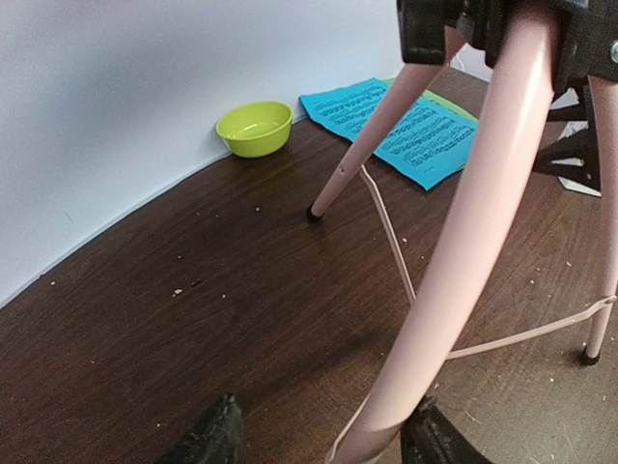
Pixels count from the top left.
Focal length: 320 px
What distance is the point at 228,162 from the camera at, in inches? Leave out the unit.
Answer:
18.2
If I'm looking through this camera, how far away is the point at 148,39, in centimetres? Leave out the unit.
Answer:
32.2
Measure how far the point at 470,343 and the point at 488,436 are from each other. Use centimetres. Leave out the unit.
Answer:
8.7
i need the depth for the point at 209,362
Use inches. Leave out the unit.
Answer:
10.8
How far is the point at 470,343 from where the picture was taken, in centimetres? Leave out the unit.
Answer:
26.6
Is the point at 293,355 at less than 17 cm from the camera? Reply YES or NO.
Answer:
NO.
